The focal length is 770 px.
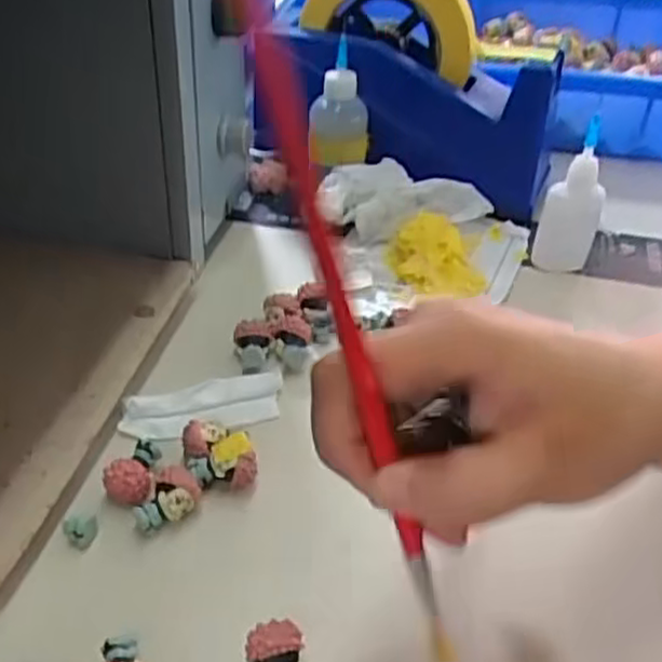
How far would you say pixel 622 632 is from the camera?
0.293 metres

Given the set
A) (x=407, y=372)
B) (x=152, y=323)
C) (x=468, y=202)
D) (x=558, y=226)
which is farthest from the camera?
(x=468, y=202)

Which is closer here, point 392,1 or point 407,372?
point 407,372

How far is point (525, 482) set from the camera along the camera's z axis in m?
0.197

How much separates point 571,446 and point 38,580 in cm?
21.0

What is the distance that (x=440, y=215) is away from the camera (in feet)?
1.620

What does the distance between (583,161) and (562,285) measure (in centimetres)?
7.5

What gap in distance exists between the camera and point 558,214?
45.2 centimetres

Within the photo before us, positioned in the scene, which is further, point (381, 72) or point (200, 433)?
point (381, 72)

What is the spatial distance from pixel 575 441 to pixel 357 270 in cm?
26.3

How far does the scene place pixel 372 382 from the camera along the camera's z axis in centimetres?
19.7

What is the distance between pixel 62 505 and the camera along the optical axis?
0.999 feet

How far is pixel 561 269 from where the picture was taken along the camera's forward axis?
48.3 cm

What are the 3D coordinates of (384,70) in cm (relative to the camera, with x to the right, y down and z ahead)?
(3.4, -16.8, 51.2)

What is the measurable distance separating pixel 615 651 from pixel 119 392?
0.234m

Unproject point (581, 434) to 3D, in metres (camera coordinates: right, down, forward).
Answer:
(0.065, 0.027, 0.205)

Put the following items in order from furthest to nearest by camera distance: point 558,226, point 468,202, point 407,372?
point 468,202 > point 558,226 > point 407,372

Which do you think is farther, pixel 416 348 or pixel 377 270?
pixel 377 270

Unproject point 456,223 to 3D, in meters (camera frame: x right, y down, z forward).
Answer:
(0.078, -0.068, 0.497)

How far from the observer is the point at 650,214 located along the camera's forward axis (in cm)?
55.2

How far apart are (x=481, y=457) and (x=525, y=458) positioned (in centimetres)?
1.1

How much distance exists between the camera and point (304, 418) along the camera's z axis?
14.54 inches

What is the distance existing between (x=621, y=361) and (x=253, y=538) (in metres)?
0.170
